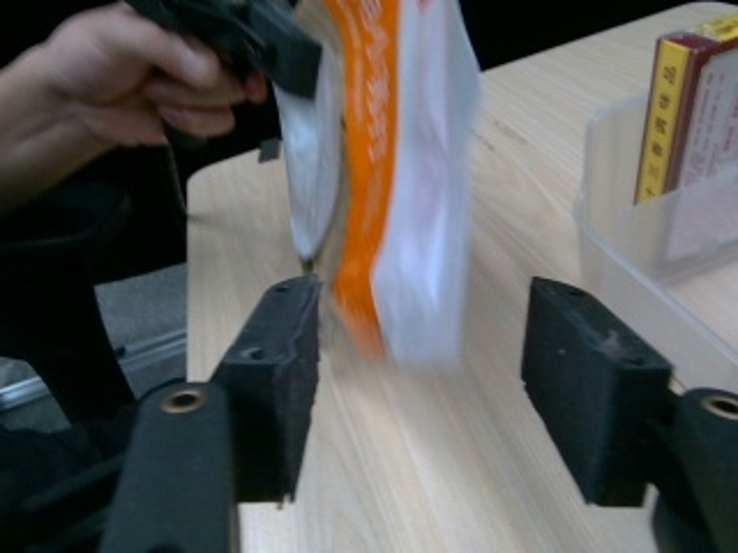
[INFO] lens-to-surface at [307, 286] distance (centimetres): 10
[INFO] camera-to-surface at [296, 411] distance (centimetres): 8
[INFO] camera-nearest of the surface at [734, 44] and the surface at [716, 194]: surface at [734, 44]
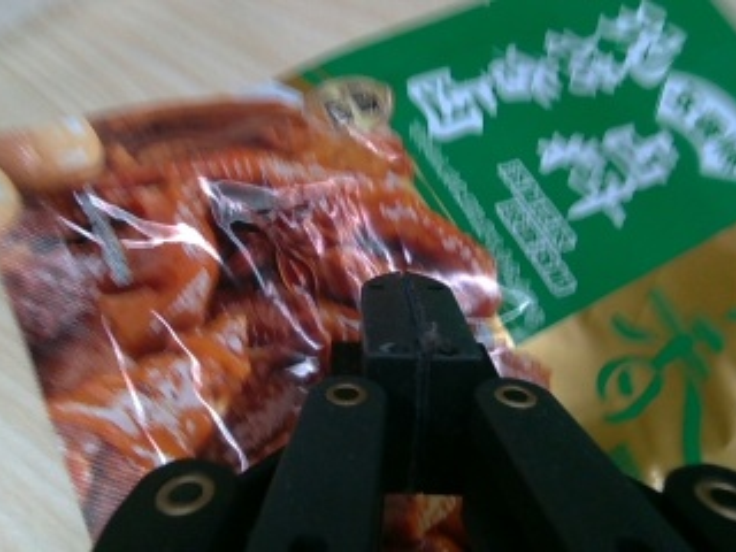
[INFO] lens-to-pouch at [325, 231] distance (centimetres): 13
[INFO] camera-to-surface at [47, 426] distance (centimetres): 10
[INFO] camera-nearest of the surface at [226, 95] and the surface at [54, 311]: surface at [54, 311]
